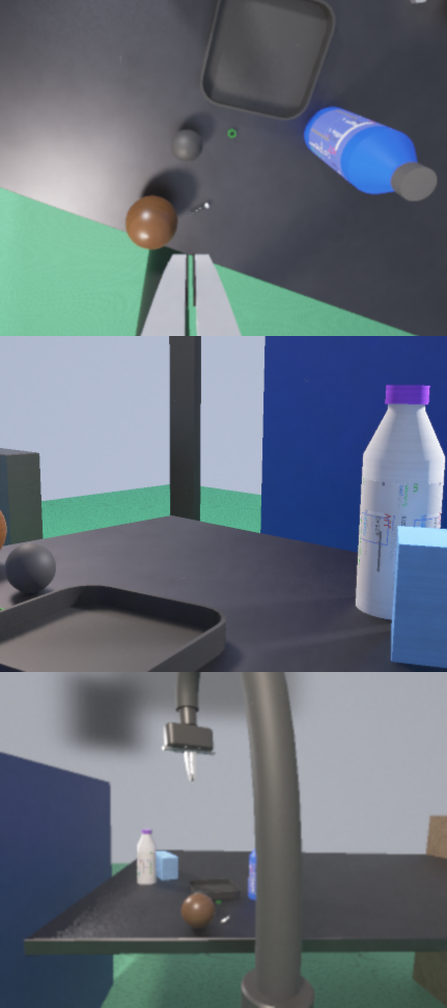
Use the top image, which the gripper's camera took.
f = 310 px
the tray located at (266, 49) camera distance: 36.5 cm
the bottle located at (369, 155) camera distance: 29.5 cm
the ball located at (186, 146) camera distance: 35.9 cm
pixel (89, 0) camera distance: 32.4 cm
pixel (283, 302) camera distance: 159.8 cm
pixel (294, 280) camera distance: 50.2 cm
